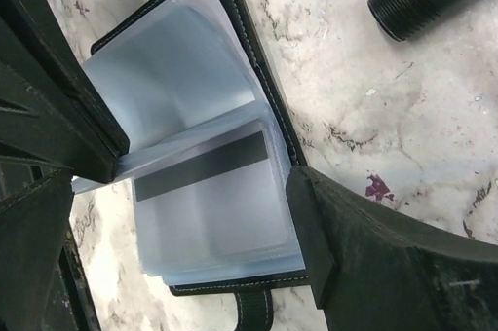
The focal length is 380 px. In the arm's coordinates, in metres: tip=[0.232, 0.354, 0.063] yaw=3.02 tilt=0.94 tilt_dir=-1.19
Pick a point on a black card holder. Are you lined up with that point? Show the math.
Black card holder: pixel (250, 291)
Going straight down, the gripper lands at: (223, 163)
Offset right in the image ≈ 0.006 m
Offset up in the image ≈ -0.067 m
Image right, in the arm's axes = (cos(yaw), sin(yaw)) = (cos(3.02), sin(3.02)) = (-0.993, 0.121)
Image up, in the arm's axes = (-sin(yaw), cos(yaw)) = (-0.121, -0.993)
Move = offset right × image right + offset up × image up = 0.006 × (-0.993, 0.121) + (-0.067) × (-0.121, -0.993) = (0.002, 0.067) m
Goal = tip + move = (0.232, 0.354) + (0.002, 0.067) = (0.234, 0.421) m
Length of the move = √(0.002² + 0.067²) = 0.067 m
Lined up (within 0.02 m)? 0.067 ≥ 0.02, so no
